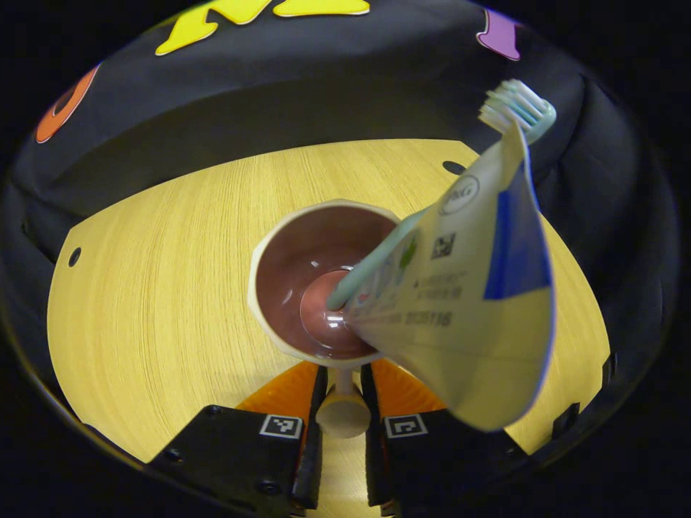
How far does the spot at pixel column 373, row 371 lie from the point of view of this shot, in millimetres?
102

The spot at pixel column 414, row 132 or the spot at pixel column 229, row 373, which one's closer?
spot at pixel column 229, row 373

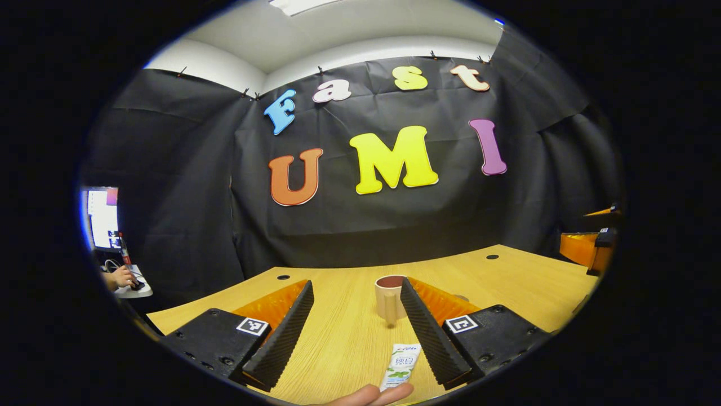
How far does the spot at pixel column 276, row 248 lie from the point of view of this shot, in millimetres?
768

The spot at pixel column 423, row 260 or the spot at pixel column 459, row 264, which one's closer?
spot at pixel column 459, row 264

